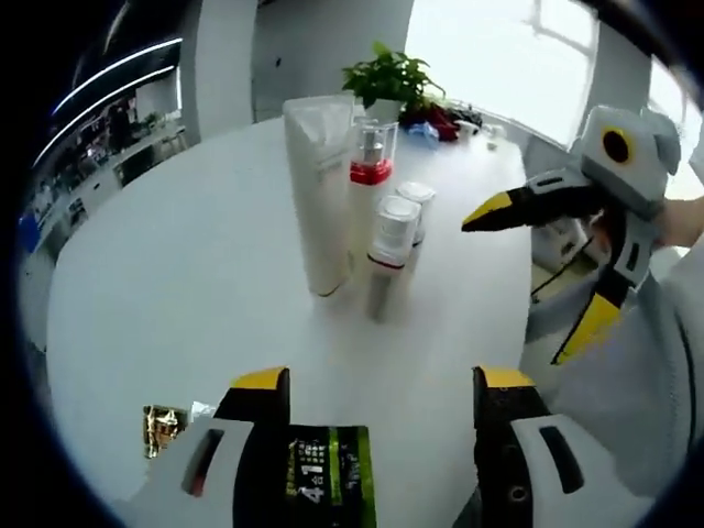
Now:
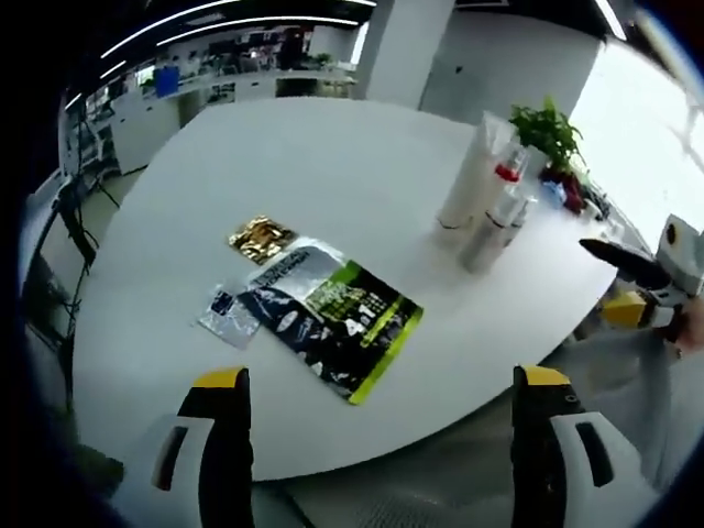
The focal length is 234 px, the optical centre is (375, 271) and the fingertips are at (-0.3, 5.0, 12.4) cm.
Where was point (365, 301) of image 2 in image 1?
[301, 459]
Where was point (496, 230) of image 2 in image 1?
[395, 273]
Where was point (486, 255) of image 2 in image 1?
[396, 296]
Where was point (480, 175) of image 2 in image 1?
[329, 207]
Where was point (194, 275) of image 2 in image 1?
out of view
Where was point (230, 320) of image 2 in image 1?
out of view
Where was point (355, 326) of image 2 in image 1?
[314, 492]
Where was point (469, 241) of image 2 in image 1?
[368, 288]
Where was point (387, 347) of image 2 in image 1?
[359, 490]
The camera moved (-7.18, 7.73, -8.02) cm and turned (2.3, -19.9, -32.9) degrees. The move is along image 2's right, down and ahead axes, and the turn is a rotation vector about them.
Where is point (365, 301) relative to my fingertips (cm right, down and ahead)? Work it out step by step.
In image 1: (301, 459)
Lens distortion: too large to triangulate
Depth by eye ≈ 22.7 cm
Right of the camera = (x - centre x) * depth / focal length = (365 - 375) * 22.7 / 234 = -1.0 cm
Down from the camera = (y - centre y) * depth / focal length = (301 - 271) * 22.7 / 234 = 2.9 cm
Offset = (right, down, depth) - fingertips = (-1.0, 2.9, 22.7) - (-0.3, 5.0, 12.4) = (-0.7, -2.1, 10.3) cm
Between the fingers? no
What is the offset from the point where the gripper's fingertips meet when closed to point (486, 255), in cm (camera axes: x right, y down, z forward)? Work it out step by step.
In image 1: (396, 296)
Lens distortion: small
Corrected for the turn = (396, 296) rotated by (-2.3, 19.9, 32.9) degrees = (457, 340)
Parallax in y = 340 - 255 = 85 px
Pixels from centre = 340 - 271 = 69 px
Depth = (focal length * move down - pixels from centre * move ahead) / parallax = (234 * 7.73 - 69 * (-8.02)) / 85 = (1808.82 - (-553.38)) / 85 = 2362.2 / 85 = 27.8 cm
Right of the camera ≈ 14.4 cm
Down from the camera ≈ -2.0 cm
Offset = (right, down, depth) - fingertips = (14.4, -2.0, 27.8) - (-0.3, 5.0, 12.4) = (14.7, -7.0, 15.4) cm
Between the fingers? no
